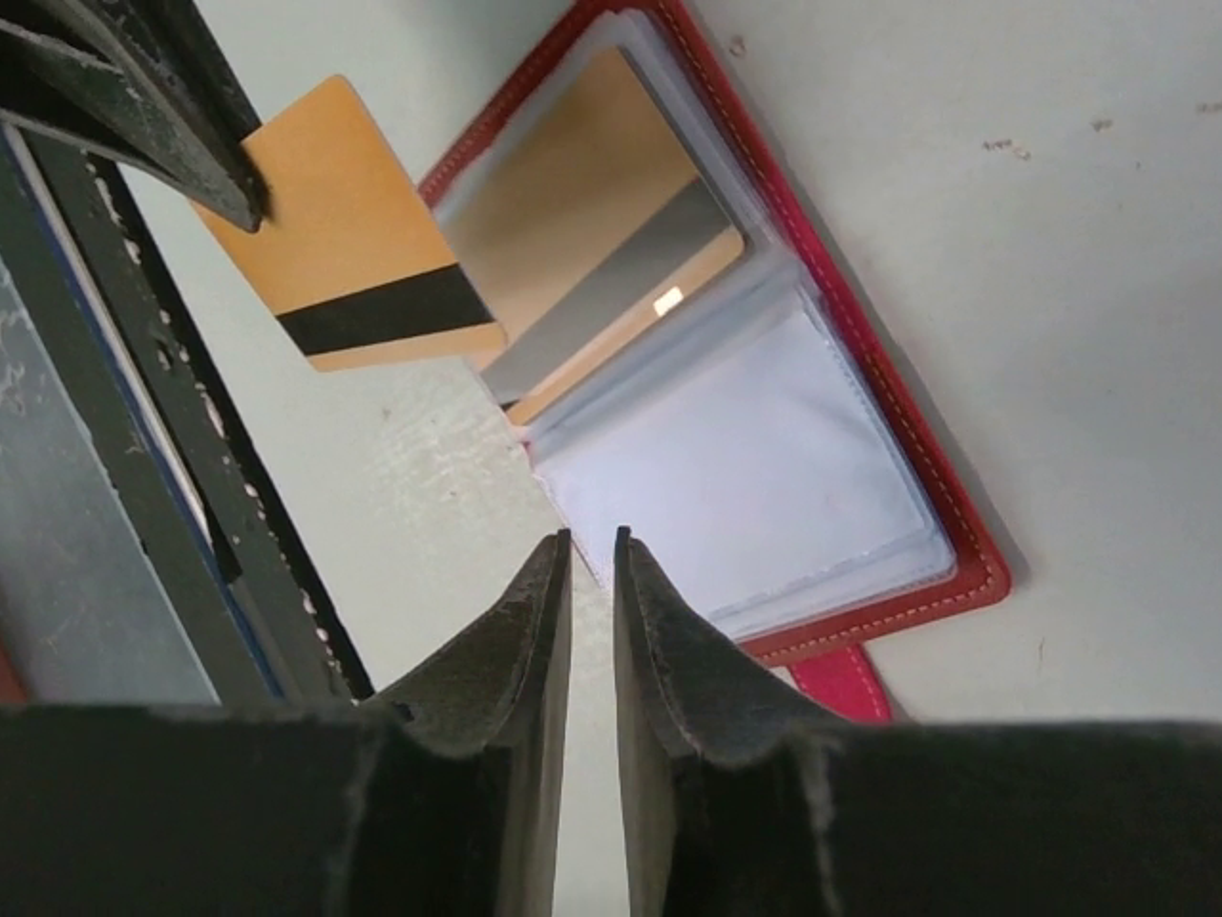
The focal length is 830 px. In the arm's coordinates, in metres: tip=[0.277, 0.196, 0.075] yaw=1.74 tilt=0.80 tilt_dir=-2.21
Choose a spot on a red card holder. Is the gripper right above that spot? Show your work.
Red card holder: at (814, 648)
Spot straight below the gripper: (729, 465)
Gap right in the image ≈ 0.024 m
Gap up in the image ≈ -0.044 m
Image right, in the arm's axes = (cos(yaw), sin(yaw)) = (cos(1.74), sin(1.74)) = (-0.168, 0.986)
Image up, in the arm's axes = (-sin(yaw), cos(yaw)) = (-0.986, -0.168)
Move = gap right × image right + gap up × image up = 0.024 × (-0.168, 0.986) + (-0.044) × (-0.986, -0.168) = (0.039, 0.031) m
New position = tip + move = (0.277, 0.196) + (0.039, 0.031) = (0.316, 0.227) m
Length of the move = √(0.039² + 0.031²) = 0.050 m
Lined up (within 0.02 m)? 0.050 ≥ 0.02, so no
